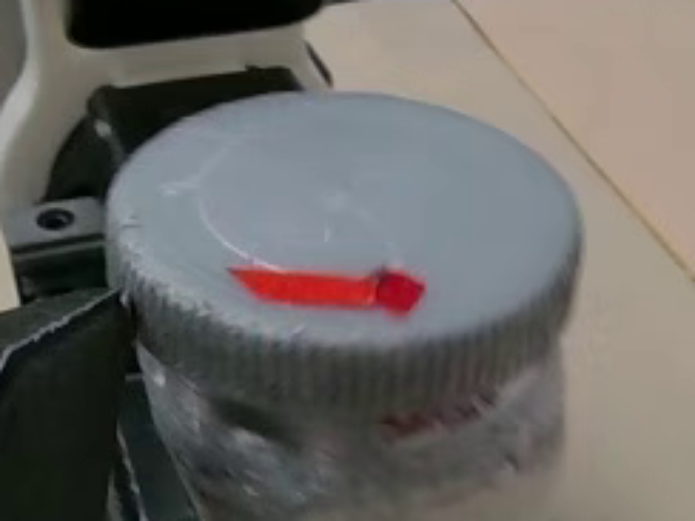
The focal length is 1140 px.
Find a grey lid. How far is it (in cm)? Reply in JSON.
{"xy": [272, 186], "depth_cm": 11.3}
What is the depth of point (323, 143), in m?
0.121
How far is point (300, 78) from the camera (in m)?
0.187
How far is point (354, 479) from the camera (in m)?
0.100
